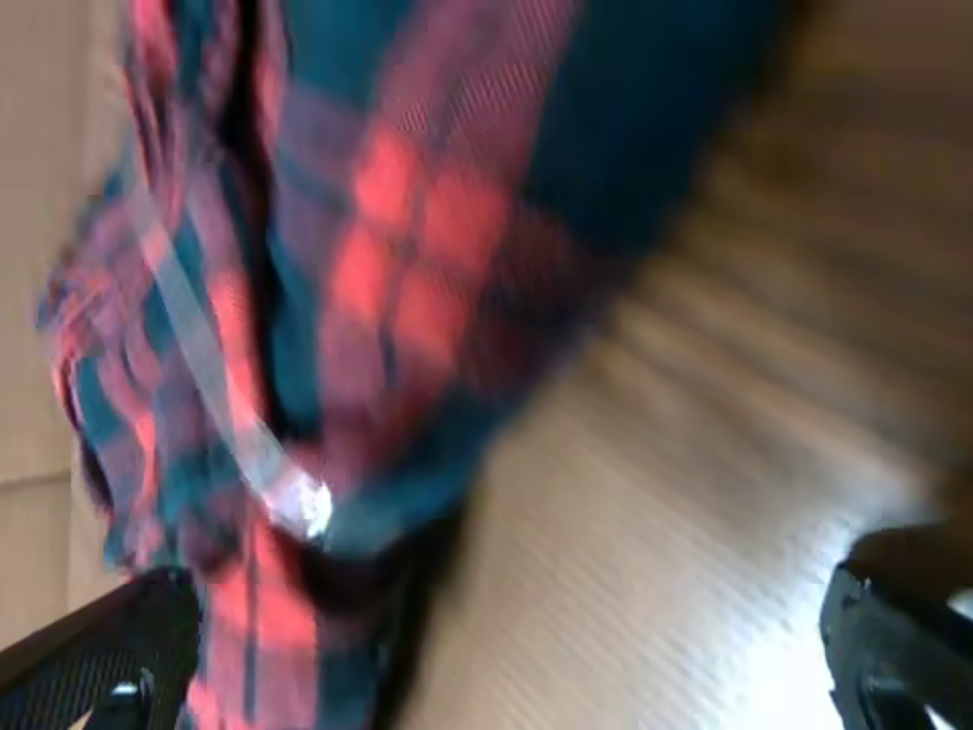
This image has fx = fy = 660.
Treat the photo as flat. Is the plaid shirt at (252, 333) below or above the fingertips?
above
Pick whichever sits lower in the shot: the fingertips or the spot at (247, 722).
the spot at (247, 722)
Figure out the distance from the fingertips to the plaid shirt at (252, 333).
6.8cm
